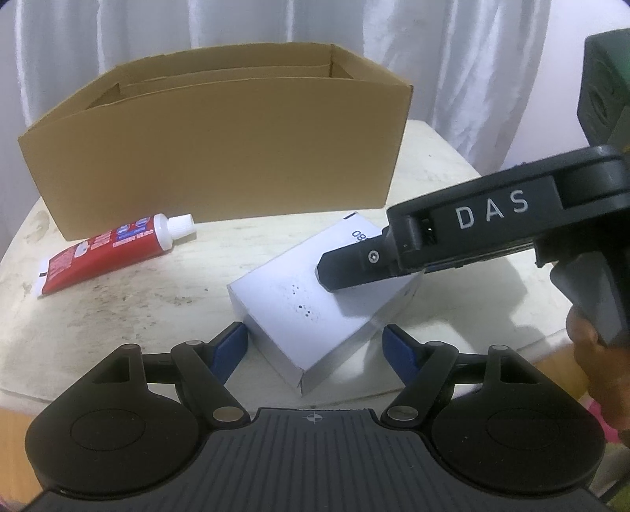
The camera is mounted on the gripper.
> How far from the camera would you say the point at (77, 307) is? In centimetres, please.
That's 14.7 centimetres.
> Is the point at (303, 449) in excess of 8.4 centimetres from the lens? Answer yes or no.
No
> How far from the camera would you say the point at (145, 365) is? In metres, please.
The depth is 0.077 metres.
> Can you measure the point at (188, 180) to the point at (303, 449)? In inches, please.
The distance is about 7.0 inches.
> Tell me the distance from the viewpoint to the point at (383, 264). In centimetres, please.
It's roughly 9.3 centimetres from the lens.
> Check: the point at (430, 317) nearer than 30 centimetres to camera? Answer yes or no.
Yes
